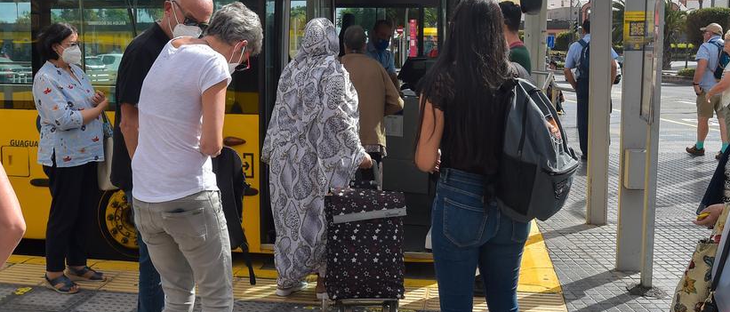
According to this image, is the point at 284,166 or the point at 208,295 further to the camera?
the point at 284,166

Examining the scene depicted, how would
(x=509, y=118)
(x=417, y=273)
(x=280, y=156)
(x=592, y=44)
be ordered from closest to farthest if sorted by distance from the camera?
(x=509, y=118) → (x=280, y=156) → (x=417, y=273) → (x=592, y=44)

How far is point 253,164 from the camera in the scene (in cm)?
550

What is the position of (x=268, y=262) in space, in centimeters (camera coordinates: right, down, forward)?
(-71, 77, 600)

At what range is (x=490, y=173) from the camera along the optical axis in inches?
124

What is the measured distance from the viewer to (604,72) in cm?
707

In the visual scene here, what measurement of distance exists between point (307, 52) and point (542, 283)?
2307mm

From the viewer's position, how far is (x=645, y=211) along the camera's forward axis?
542cm

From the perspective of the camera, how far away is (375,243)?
471cm

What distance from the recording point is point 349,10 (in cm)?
931

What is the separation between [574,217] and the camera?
7844 millimetres

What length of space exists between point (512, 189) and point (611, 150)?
1017 cm

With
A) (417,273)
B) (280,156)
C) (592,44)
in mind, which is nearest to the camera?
(280,156)

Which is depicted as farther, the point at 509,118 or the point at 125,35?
the point at 125,35

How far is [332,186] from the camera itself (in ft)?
16.1

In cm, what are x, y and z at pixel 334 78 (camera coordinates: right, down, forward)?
(-18, -45, 475)

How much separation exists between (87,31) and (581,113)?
7.08 metres

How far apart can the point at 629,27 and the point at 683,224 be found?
2745mm

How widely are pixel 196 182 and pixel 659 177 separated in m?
8.02

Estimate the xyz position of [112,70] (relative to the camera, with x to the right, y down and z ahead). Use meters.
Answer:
(-1.74, -0.59, 5.62)

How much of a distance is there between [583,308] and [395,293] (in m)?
1.27

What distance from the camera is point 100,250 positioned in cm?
601

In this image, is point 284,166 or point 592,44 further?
point 592,44
